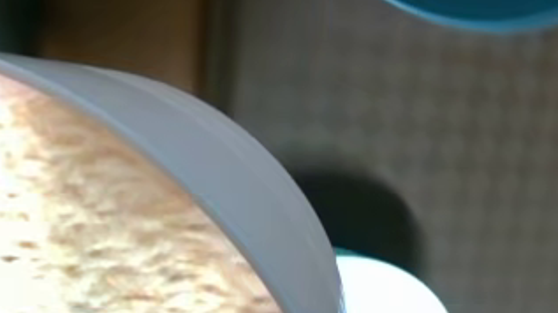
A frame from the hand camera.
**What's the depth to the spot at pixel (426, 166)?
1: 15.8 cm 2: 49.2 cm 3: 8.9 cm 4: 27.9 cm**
4

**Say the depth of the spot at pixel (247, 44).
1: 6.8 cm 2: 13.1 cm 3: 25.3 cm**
3

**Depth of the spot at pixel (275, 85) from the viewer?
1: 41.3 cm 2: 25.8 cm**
2

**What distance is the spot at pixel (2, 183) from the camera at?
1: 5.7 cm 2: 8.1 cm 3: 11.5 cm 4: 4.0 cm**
3

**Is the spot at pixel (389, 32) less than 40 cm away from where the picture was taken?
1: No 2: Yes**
2

